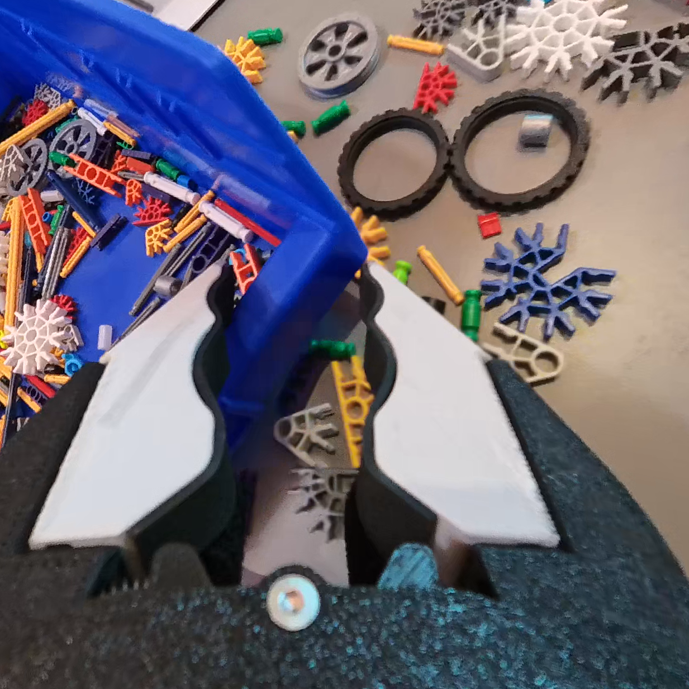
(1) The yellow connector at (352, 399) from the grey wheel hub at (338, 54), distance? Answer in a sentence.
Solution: The 3D distance between the yellow connector at (352, 399) and the grey wheel hub at (338, 54) comes to 15.0 cm.
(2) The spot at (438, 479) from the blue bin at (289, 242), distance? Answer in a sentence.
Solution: The 3D distance between the spot at (438, 479) and the blue bin at (289, 242) comes to 8.2 cm.
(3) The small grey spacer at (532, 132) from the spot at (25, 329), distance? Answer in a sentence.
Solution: The 3D distance between the small grey spacer at (532, 132) and the spot at (25, 329) comes to 24.0 cm.
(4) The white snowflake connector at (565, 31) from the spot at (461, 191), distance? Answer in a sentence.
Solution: The 3D distance between the white snowflake connector at (565, 31) and the spot at (461, 191) comes to 6.9 cm.
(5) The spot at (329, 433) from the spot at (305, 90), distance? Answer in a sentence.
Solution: The 3D distance between the spot at (329, 433) and the spot at (305, 90) comes to 15.5 cm.
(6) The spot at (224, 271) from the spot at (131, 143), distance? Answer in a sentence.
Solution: The 3D distance between the spot at (224, 271) and the spot at (131, 143) comes to 14.6 cm.
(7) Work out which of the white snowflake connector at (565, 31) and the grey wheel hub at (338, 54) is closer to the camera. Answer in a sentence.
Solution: For the white snowflake connector at (565, 31) versus the grey wheel hub at (338, 54), closer to the camera is the white snowflake connector.
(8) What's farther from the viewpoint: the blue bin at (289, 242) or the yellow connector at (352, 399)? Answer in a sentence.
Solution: Of the blue bin at (289, 242) and the yellow connector at (352, 399), the camera is farther from the yellow connector.
